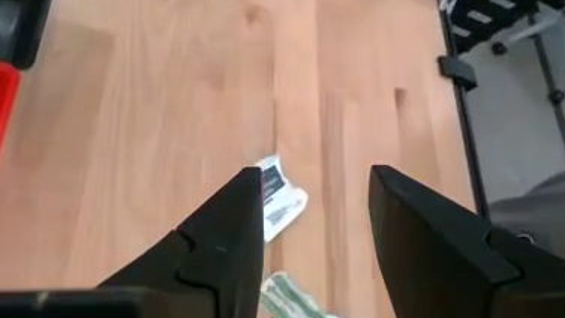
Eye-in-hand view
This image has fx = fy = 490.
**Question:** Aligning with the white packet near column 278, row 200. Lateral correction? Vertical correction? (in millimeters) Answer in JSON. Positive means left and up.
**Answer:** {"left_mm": 3, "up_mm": -146}

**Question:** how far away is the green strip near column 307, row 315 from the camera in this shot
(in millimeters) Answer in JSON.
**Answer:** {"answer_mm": 346}

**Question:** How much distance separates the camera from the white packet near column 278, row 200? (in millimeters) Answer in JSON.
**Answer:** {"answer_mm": 374}

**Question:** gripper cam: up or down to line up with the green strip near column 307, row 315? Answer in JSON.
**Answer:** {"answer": "down"}

